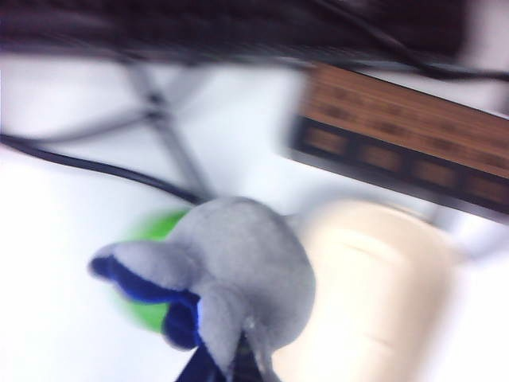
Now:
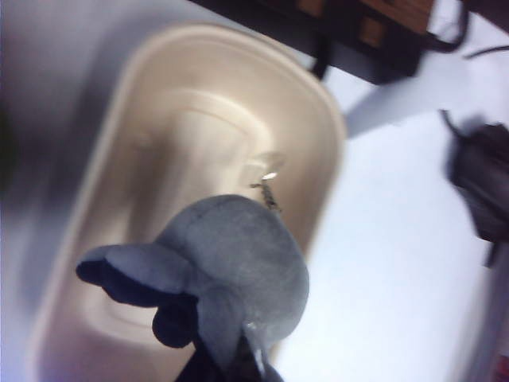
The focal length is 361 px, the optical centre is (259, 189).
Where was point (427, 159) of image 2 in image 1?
out of view
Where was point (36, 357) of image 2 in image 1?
out of view
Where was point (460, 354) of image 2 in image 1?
out of view
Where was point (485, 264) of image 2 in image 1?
out of view
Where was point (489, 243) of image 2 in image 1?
out of view
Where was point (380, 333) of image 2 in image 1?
out of view
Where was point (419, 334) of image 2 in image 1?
out of view
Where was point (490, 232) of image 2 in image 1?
out of view
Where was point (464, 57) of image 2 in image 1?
out of view
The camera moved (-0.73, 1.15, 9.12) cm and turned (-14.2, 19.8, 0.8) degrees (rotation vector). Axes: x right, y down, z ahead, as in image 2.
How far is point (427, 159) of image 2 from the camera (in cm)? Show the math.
Same point in image 1: out of view, so can't triangulate
Depth ≈ 27.8 cm
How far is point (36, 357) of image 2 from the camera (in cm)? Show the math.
Same point in image 1: out of view, so can't triangulate
Depth ≈ 14.1 cm
